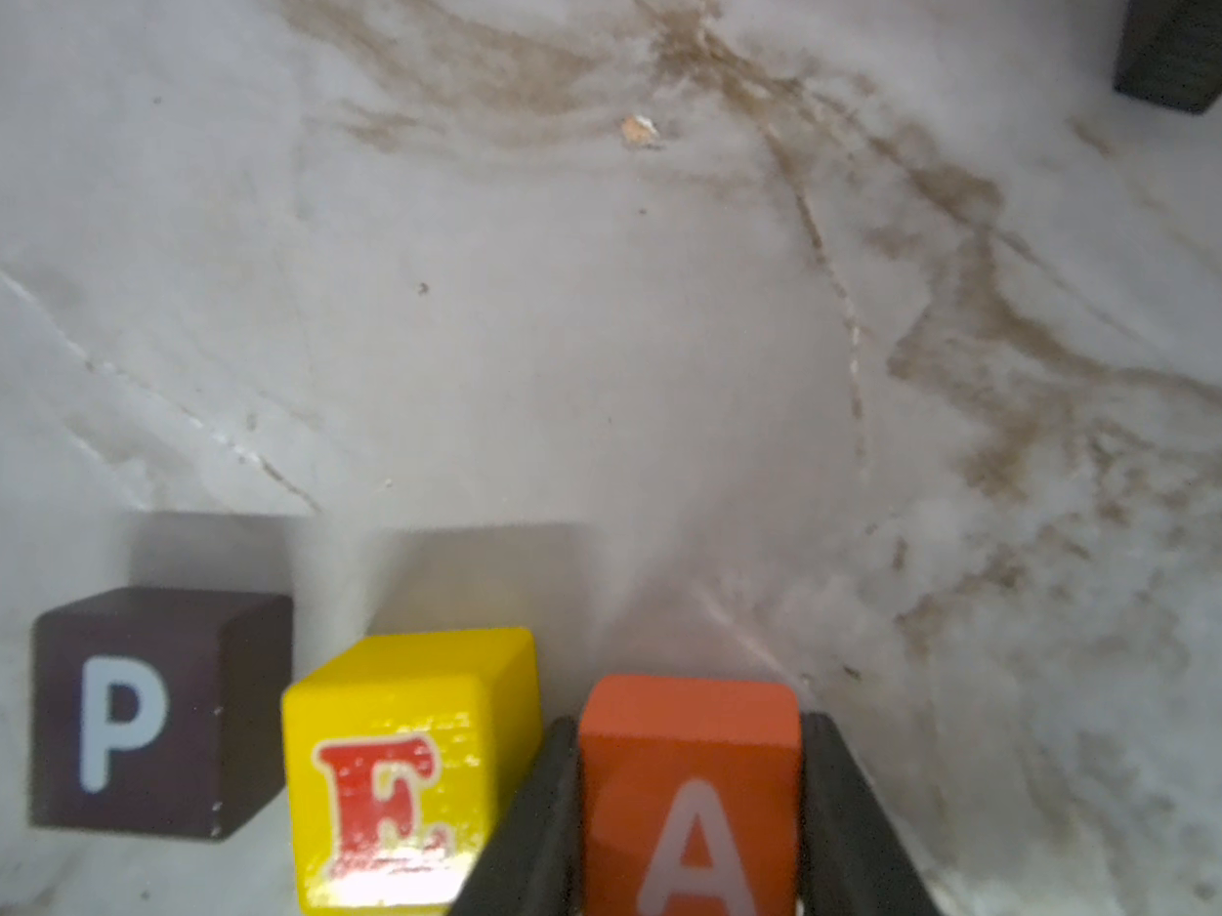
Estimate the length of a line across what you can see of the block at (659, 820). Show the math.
True span: about 2.6 cm
Endpoints: (584, 818), (797, 825)
Apparent span = sqrt((797 - 584)^2 + (825 - 818)^2) = 213 px
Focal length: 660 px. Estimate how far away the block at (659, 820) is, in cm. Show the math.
Distance = focal length * true span / apparent span = 660 * 2.6 / 213 = 8.1 cm
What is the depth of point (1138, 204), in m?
0.097
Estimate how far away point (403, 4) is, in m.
0.107
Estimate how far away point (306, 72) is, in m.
0.108
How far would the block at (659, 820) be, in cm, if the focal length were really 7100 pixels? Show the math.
Distance = focal length * true span / apparent span = 7100 * 2.6 / 213 = 86.7 cm
